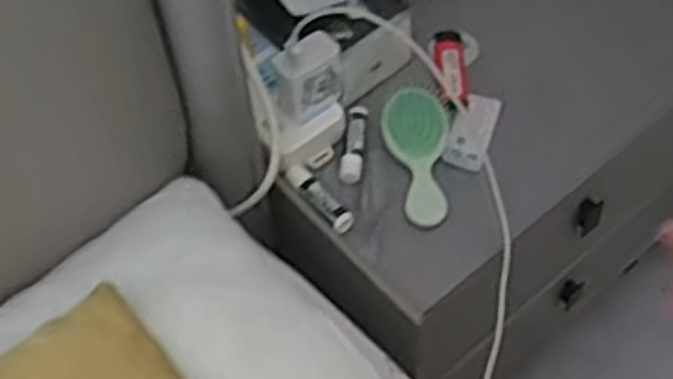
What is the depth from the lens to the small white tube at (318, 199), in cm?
73.8
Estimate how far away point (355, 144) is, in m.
0.767
